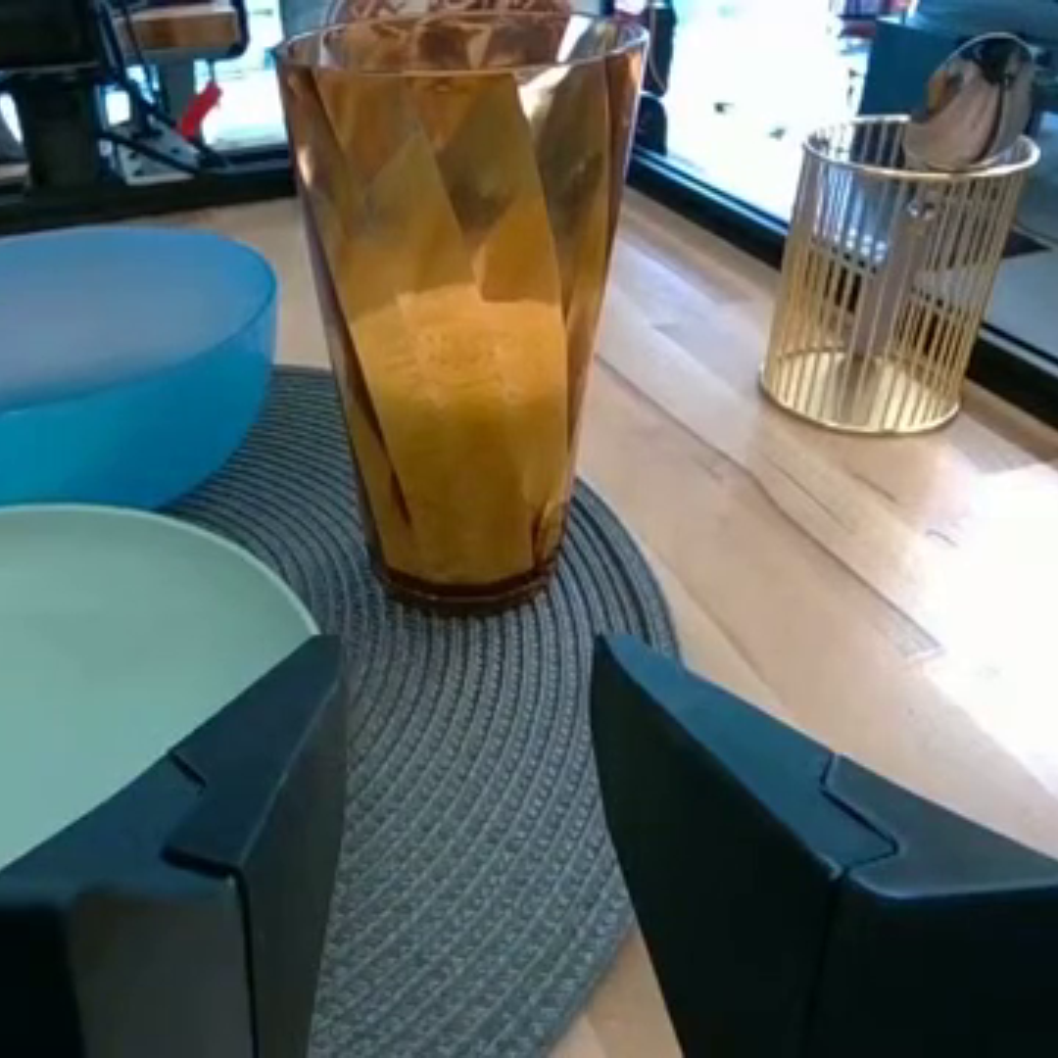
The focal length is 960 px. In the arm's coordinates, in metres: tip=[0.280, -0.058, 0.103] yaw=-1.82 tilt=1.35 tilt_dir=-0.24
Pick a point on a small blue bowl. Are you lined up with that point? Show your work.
Small blue bowl: at (36, 371)
Where the gripper would land if lowered vertically: below the image
Offset right in the image ≈ -0.181 m
Offset up in the image ≈ 0.315 m
Image right, in the arm's axes = (cos(yaw), sin(yaw)) = (cos(-1.82), sin(-1.82)) = (-0.247, -0.969)
Image up, in the arm's axes = (-sin(yaw), cos(yaw)) = (0.969, -0.247)
Move = offset right × image right + offset up × image up = -0.181 × (-0.247, -0.969) + 0.315 × (0.969, -0.247) = (0.350, 0.098) m
Goal = tip + move = (0.280, -0.058) + (0.350, 0.098) = (0.630, 0.040) m
Length of the move = √(0.350² + 0.098²) = 0.363 m
Lined up (within 0.02 m)? 0.363 ≥ 0.02, so no
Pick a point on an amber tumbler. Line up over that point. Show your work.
Amber tumbler: at (459, 107)
Where the gripper would land if lowered vertically: below the image
Offset right in the image ≈ 0.002 m
Offset up in the image ≈ 0.139 m
Image right, in the arm's axes = (cos(yaw), sin(yaw)) = (cos(-1.82), sin(-1.82)) = (-0.247, -0.969)
Image up, in the arm's axes = (-sin(yaw), cos(yaw)) = (0.969, -0.247)
Move = offset right × image right + offset up × image up = 0.002 × (-0.247, -0.969) + 0.139 × (0.969, -0.247) = (0.134, -0.036) m
Goal = tip + move = (0.280, -0.058) + (0.134, -0.036) = (0.414, -0.094) m
Length of the move = √(0.134² + (-0.036)²) = 0.139 m
Lined up already (within 0.02 m)? 0.139 ≥ 0.02, so no
